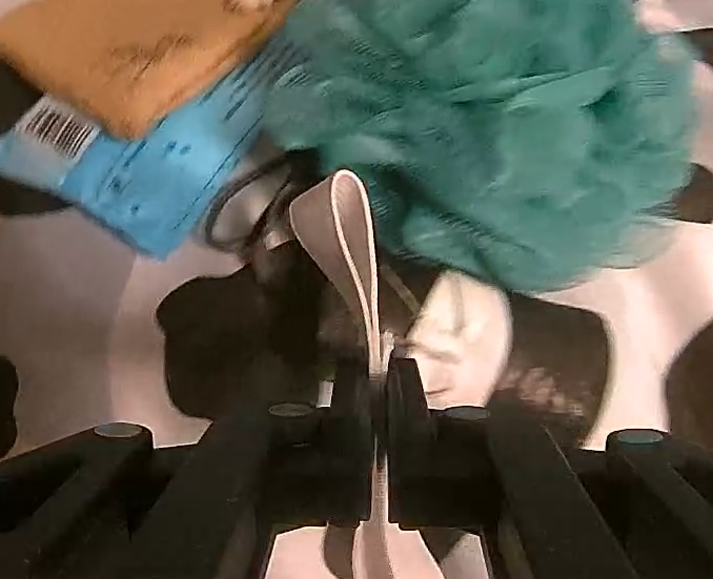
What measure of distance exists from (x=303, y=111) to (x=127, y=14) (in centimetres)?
10.5

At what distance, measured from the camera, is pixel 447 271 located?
22.3cm

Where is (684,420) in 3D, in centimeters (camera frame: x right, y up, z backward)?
(10.6, -4.5, -24.2)

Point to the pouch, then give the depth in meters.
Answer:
(135, 45), 0.258 meters

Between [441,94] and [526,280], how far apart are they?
0.184ft

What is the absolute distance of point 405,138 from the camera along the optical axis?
8.17 inches

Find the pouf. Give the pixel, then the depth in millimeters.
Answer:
(491, 99), 201 millimeters

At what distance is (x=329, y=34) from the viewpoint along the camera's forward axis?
22.0cm

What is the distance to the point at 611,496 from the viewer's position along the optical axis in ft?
0.280

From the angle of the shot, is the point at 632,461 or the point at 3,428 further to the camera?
the point at 3,428

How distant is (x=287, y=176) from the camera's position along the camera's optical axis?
0.269m

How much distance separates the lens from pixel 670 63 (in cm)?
22.7

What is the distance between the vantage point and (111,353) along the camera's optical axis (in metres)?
0.232

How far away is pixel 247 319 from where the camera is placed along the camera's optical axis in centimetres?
23.9

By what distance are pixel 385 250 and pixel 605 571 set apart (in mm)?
164

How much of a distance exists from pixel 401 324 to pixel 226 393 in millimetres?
56

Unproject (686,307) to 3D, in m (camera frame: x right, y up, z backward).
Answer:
(0.114, -0.008, -0.259)

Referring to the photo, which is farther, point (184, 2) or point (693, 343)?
point (184, 2)
